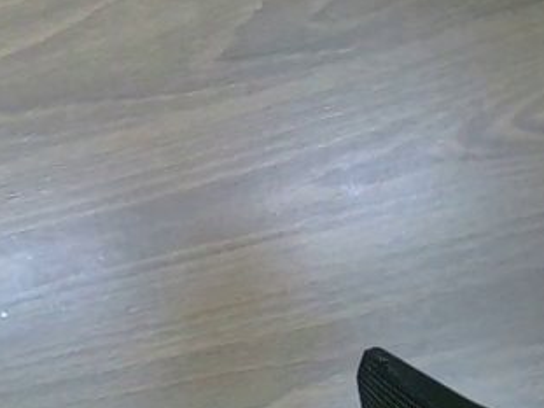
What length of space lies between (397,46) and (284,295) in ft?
0.355

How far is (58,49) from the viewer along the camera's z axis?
0.282 metres

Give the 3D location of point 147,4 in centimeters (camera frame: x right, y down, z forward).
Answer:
(-5.1, -8.1, 28.5)

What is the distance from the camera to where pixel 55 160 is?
28.0 centimetres

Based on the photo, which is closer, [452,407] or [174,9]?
[452,407]

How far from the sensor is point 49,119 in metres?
0.281

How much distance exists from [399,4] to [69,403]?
0.210 m

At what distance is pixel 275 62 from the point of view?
0.285 m

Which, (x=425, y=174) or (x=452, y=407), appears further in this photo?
(x=425, y=174)

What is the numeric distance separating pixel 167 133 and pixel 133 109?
0.056ft

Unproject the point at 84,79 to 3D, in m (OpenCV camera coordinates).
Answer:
(-0.077, -0.051, 0.282)

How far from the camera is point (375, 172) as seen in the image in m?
0.284

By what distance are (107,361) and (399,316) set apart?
0.121 meters

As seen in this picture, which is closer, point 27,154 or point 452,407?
point 452,407

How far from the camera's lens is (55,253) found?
10.92 inches

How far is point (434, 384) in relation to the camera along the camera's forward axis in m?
0.123

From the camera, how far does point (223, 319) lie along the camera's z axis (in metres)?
0.278

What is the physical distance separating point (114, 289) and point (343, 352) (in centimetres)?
9.7

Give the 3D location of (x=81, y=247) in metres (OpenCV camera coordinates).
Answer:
(-0.079, 0.018, 0.278)

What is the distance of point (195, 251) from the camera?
280 millimetres

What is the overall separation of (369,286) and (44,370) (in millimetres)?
139
